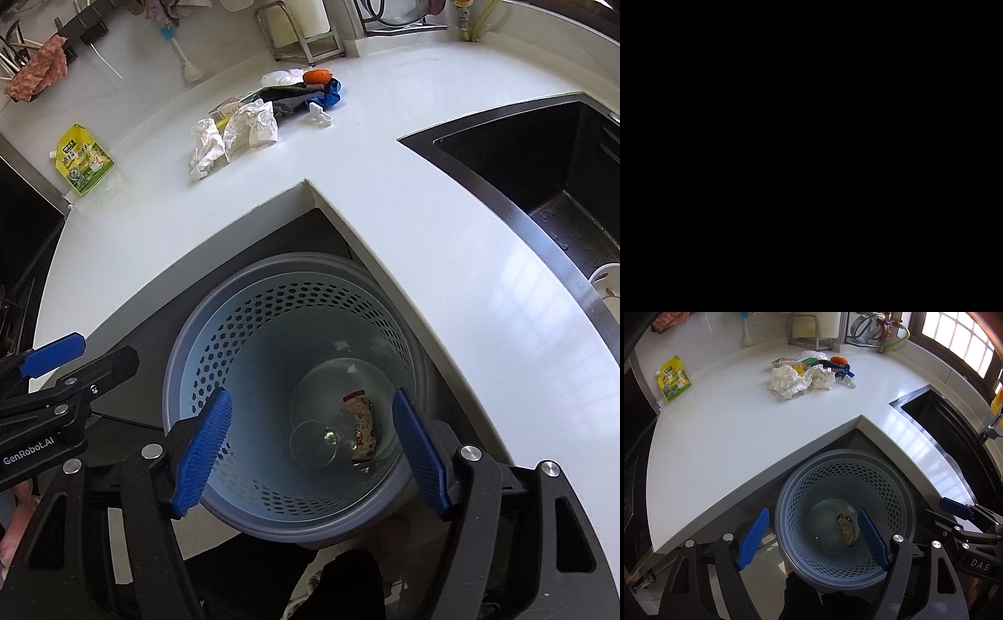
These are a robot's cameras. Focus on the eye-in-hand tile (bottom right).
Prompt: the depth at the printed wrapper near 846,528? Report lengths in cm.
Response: Approx. 44 cm

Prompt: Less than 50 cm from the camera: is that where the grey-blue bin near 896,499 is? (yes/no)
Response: Yes

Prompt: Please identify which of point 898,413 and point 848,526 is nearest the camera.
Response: Point 898,413

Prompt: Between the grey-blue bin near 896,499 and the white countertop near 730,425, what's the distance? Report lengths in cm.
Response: Approx. 37 cm

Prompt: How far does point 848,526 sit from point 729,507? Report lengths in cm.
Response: Approx. 37 cm

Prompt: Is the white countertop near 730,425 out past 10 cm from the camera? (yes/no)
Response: Yes

